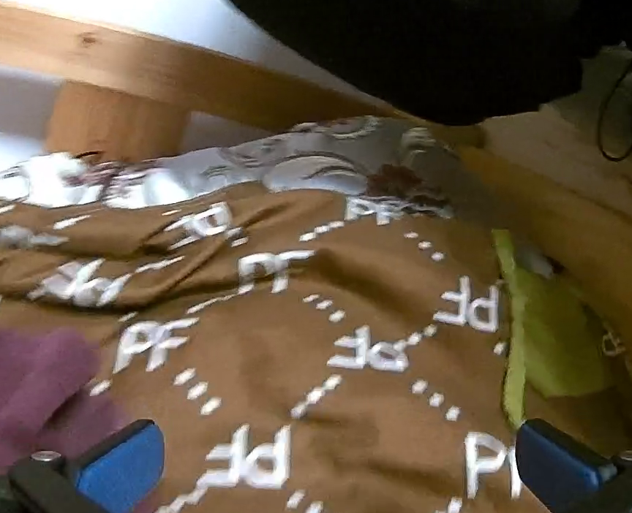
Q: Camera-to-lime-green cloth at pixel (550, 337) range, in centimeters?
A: 27.2 cm.
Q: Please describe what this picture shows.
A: The picture shows a brown fabric with white lettering and dashed lines spread over a surface with a wooden frame, with a green item, a purple fabric and other patterned fabric nearby, as seen between two blue-padded gripper fingers.
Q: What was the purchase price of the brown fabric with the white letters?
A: The purchase price of the brown fabric cannot be determined from the photo.
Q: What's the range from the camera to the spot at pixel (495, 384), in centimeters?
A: 24.4 cm.
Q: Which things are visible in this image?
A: Visible are a brown fabric printed with white letters, a purple fabric, a yellow-green item, a pale patterned fabric, wooden boards, a large dark object and two gripper fingers with blue pads.
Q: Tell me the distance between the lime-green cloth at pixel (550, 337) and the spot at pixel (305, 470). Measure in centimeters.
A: 15.6 cm.
